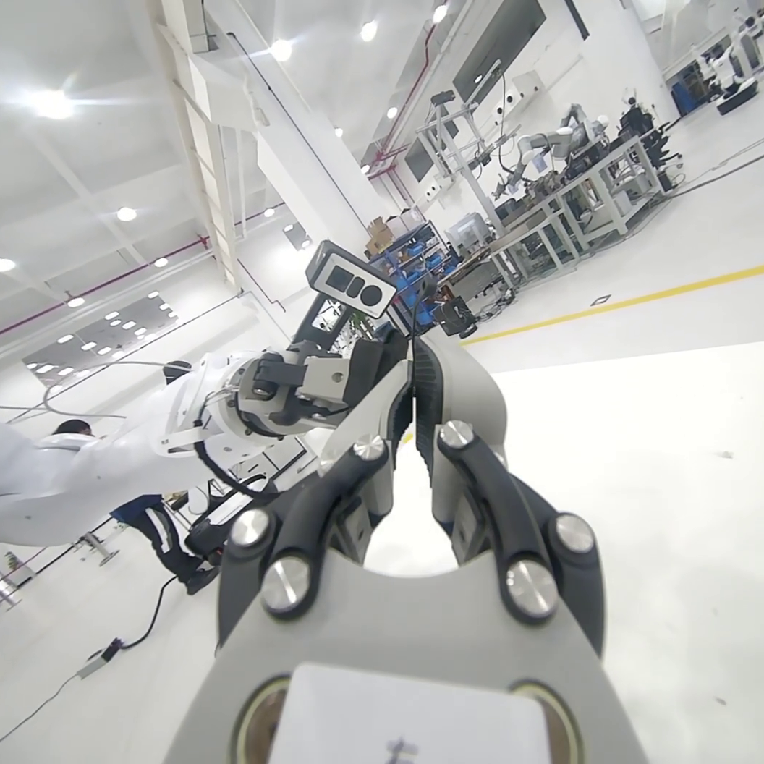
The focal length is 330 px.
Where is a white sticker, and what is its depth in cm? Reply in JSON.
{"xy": [341, 715], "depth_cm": 4.4}
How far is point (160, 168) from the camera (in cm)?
479.1
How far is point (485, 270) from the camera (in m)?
4.269
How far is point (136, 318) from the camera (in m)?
6.097
